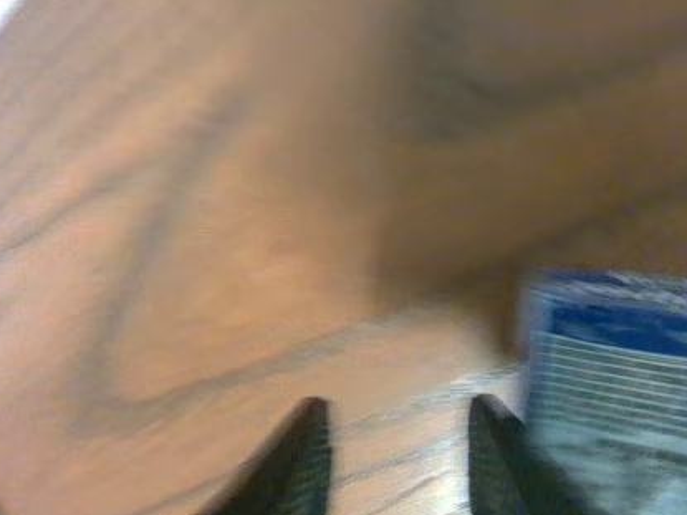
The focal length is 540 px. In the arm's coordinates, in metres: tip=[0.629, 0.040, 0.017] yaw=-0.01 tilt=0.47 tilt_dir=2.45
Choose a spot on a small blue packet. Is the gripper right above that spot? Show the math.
Small blue packet: pixel (674, 360)
Spot straight below the gripper: (430, 389)
Gap right in the picture ≈ 0.043 m
Gap up in the picture ≈ 0.020 m
Picture right, in the arm's axes = (cos(yaw), sin(yaw)) = (cos(-0.01), sin(-0.01)) = (1.000, -0.010)
Picture up, in the arm's axes = (-sin(yaw), cos(yaw)) = (0.010, 1.000)
Move = gap right × picture right + gap up × picture up = 0.043 × (1.000, -0.010) + 0.020 × (0.010, 1.000) = (0.043, 0.020) m
New position = tip + move = (0.629, 0.040) + (0.043, 0.020) = (0.672, 0.060) m
Distance to move = √(0.043² + 0.020²) = 0.047 m
Lined up (within 0.02 m)? 0.047 ≥ 0.02, so no
